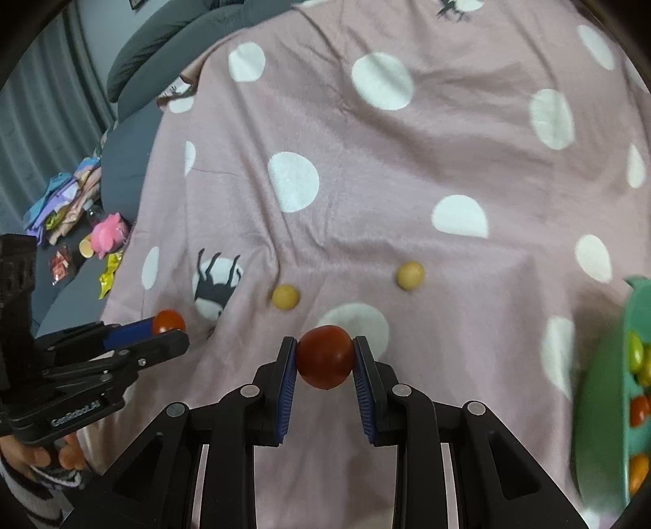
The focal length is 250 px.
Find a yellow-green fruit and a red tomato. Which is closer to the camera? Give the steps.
Yellow-green fruit: pixel (285, 296), depth ≈ 24.6 cm
Red tomato: pixel (324, 351), depth ≈ 10.9 cm
Compare the depths: 10.9 < 24.6
Closer: red tomato
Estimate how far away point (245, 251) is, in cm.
27.6
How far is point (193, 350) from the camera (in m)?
0.246
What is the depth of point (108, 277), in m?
0.391
